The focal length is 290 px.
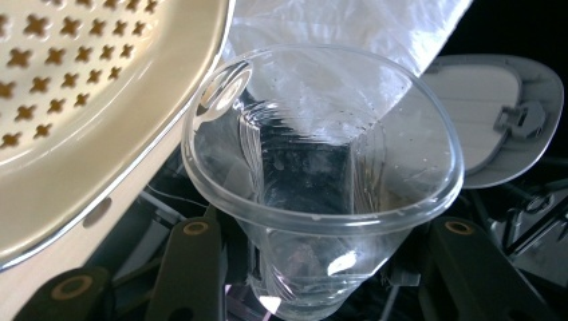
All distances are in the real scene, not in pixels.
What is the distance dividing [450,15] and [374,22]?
0.06 meters

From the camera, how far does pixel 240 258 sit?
0.266 feet

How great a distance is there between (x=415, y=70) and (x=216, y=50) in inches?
6.07

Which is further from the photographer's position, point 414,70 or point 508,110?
point 508,110

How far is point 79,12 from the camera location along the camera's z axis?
102mm

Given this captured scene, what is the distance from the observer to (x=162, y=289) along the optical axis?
0.174ft

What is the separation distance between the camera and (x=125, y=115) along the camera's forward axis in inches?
5.62

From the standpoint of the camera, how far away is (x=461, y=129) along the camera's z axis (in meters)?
0.34

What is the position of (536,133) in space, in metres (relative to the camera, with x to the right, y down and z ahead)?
(0.235, -0.026, 0.267)

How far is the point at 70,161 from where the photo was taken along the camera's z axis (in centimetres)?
13.1

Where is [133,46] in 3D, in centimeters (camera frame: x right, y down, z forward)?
(-7.0, -5.4, 13.5)

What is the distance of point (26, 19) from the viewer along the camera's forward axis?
89 millimetres

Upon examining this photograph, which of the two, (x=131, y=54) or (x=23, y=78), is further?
(x=131, y=54)

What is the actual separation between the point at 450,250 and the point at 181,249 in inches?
2.37

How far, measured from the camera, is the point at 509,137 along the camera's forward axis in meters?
0.29

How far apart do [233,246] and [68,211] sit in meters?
0.09

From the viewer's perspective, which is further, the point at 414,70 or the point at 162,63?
the point at 414,70
